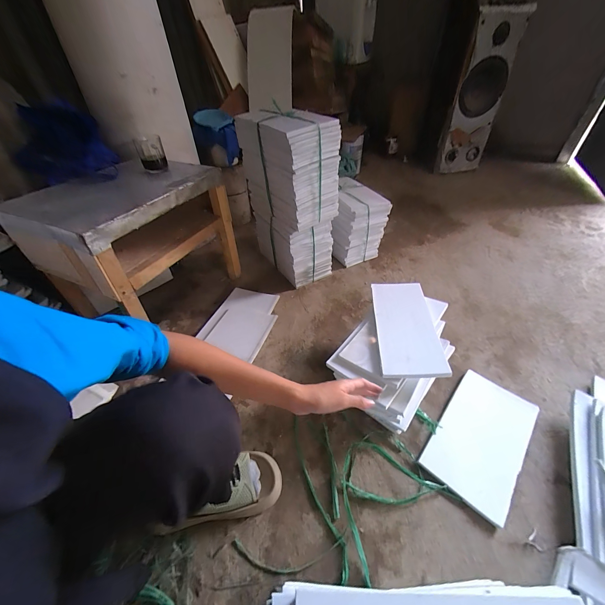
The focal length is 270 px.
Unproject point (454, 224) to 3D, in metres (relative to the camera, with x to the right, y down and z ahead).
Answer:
(0.710, -0.363, 1.262)

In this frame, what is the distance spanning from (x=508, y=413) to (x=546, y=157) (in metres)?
2.19

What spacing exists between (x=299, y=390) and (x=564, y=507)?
1.828 ft

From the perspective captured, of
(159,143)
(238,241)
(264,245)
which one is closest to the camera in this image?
(159,143)

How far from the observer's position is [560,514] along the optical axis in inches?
19.11

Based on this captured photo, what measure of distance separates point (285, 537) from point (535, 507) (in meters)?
0.46

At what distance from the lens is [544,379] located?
68.3 cm

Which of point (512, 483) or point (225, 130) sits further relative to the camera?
point (225, 130)

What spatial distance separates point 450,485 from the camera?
1.663 ft

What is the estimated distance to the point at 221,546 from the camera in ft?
1.53

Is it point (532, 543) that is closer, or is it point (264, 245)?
point (532, 543)

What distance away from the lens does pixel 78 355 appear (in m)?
0.22

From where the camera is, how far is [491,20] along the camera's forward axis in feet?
4.48

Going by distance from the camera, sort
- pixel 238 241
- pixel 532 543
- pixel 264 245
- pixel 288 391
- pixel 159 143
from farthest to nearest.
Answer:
pixel 238 241 > pixel 264 245 > pixel 159 143 > pixel 532 543 > pixel 288 391

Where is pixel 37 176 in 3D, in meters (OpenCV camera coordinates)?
(-0.795, -0.380, 0.812)

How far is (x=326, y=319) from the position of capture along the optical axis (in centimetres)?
85.4

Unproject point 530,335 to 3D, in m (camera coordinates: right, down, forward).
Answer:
(0.661, 0.096, 0.784)

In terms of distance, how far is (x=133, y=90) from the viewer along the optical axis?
31.35 inches

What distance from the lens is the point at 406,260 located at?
42.43 inches

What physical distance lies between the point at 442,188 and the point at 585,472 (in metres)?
1.45

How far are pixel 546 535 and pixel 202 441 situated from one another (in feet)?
2.05

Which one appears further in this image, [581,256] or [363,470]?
[581,256]

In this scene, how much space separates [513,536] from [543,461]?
0.17 metres
